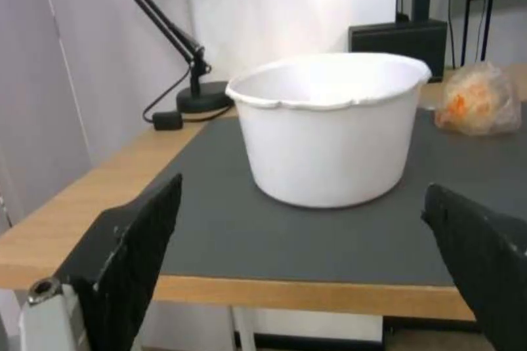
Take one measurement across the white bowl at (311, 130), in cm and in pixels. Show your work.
Real size ≈ 17.6 cm
Endpoints: (242, 130), (411, 130)
Size in pixels = 411 - 242 = 169 px
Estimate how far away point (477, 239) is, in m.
0.094
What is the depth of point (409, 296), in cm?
24.5
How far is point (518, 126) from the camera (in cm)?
42.1
